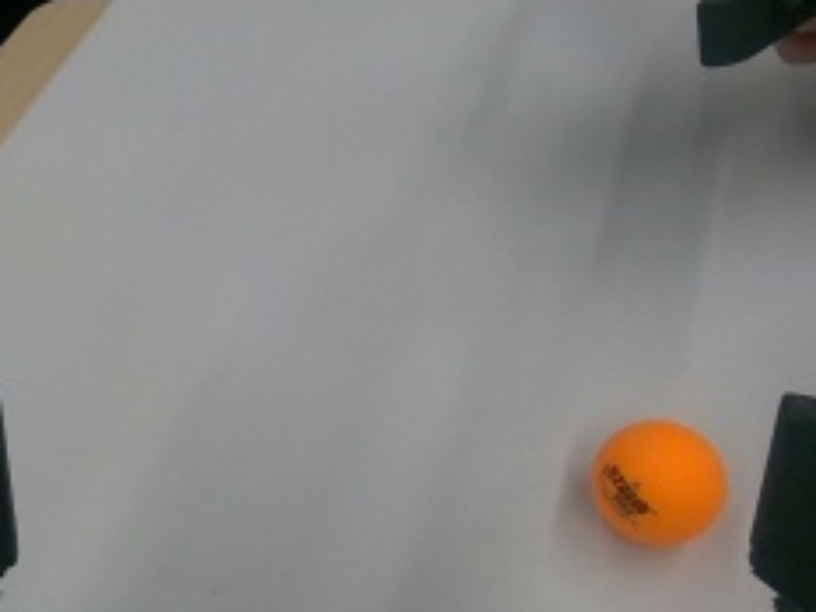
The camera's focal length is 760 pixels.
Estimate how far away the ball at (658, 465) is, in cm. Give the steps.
Real size ≈ 3.9 cm
Endpoints: (658, 421), (658, 547)
Apparent size = 547 - 421 = 126 px
Distance from the camera = focal length · real size / apparent size = 760 · 3.9 / 126 = 23.5 cm
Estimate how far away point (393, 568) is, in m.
0.272
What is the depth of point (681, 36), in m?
0.389
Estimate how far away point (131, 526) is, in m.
0.302
